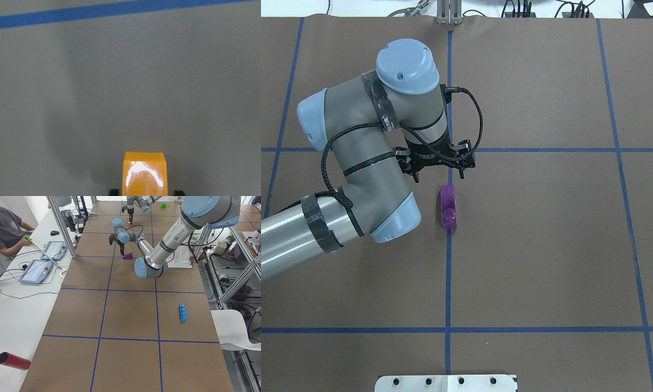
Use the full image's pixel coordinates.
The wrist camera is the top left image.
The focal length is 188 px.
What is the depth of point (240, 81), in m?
0.148
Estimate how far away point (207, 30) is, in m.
0.147
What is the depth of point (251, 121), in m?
0.150
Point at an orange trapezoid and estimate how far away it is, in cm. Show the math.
Location: (144, 173)
Opposite edges: (122, 173), (166, 173)
Span in the image = 166 − 122 = 44 px
Actual span ≈ 3.2 cm
Depth = focal length × actual span ÷ span in the image = 188 × 3.2 ÷ 44 = 13.7 cm
